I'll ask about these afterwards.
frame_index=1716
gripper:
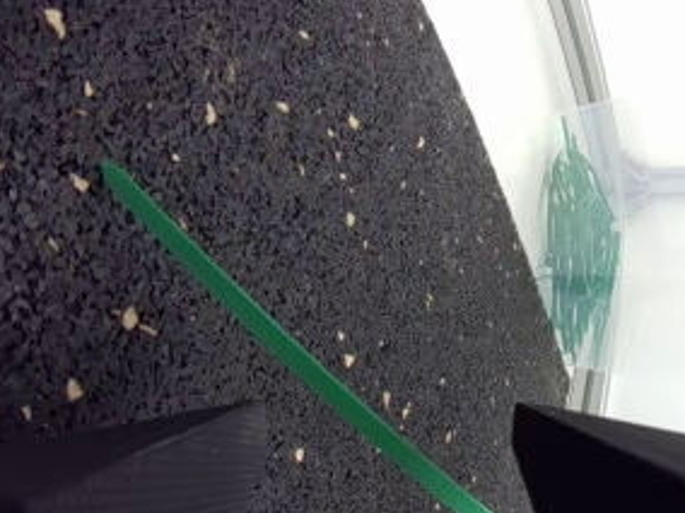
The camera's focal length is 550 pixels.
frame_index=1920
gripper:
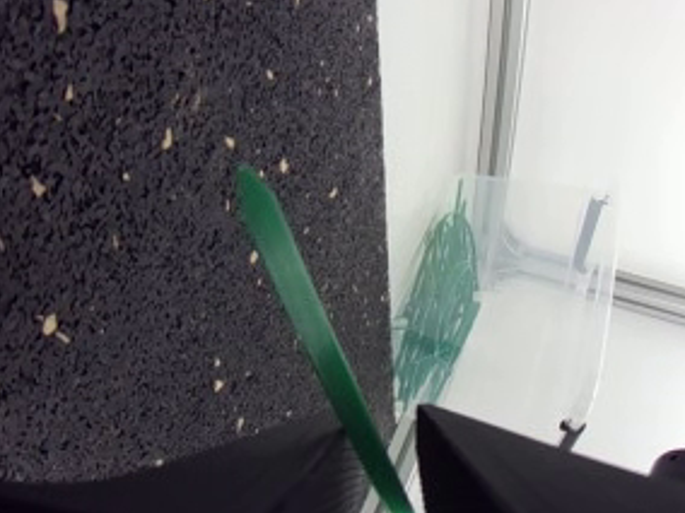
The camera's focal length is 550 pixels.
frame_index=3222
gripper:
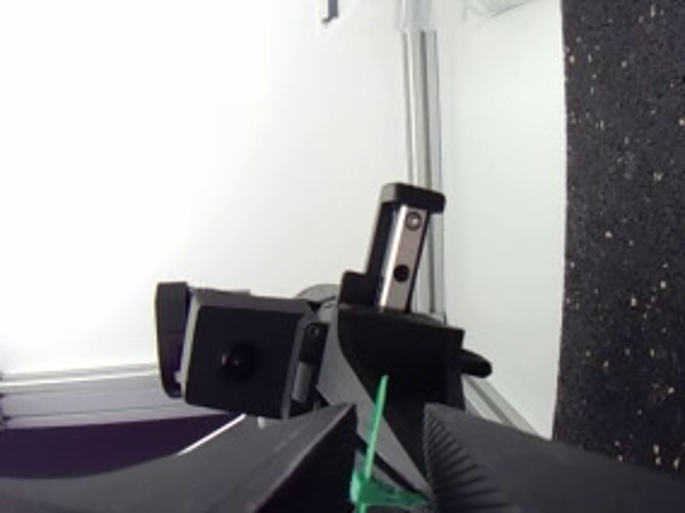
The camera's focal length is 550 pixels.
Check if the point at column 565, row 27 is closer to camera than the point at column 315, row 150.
Yes
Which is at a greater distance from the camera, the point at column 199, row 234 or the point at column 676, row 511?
point at column 199, row 234
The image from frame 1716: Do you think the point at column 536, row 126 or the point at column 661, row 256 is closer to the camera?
point at column 661, row 256
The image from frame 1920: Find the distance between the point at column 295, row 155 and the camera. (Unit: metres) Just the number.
0.213
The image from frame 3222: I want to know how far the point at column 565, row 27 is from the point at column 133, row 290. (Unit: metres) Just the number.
0.656
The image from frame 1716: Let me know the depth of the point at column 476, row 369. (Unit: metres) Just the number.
0.291
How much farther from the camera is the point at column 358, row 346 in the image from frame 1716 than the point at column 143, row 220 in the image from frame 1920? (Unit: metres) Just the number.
0.056
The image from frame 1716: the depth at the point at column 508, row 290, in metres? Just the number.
0.335
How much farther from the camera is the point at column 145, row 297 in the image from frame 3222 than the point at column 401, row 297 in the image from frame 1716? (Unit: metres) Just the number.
0.546
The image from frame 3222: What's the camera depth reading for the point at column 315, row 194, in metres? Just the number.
0.779
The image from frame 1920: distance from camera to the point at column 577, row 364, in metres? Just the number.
0.375
